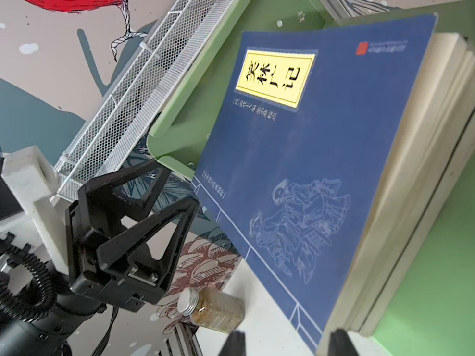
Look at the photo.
Q1. Suppose the image is rotated 180 degrees. Which of the navy book at (289, 169) or the cartoon book at (356, 111) would end up nearer the bottom edge?
A1. the cartoon book

Q2. Scanning upward from the bottom edge of the image, which of the navy book at (289, 169) or the cartoon book at (356, 111) do you hit last?
A2. the cartoon book

